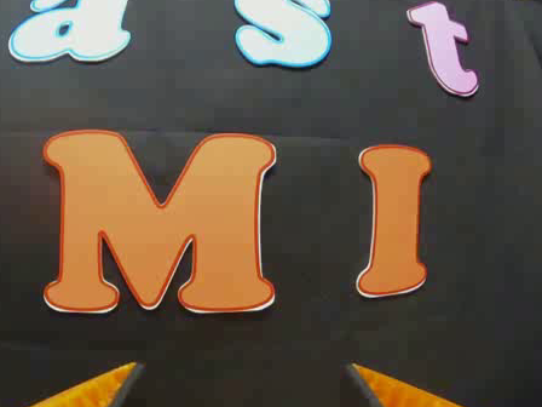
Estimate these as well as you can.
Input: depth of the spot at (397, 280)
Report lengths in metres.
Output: 0.721
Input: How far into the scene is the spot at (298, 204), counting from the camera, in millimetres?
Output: 686
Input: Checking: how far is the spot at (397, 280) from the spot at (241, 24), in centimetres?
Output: 64.3
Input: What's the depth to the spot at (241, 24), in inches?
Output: 26.8
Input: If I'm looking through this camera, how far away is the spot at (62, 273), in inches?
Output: 22.6
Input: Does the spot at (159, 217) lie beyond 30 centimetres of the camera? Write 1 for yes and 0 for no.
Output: 1
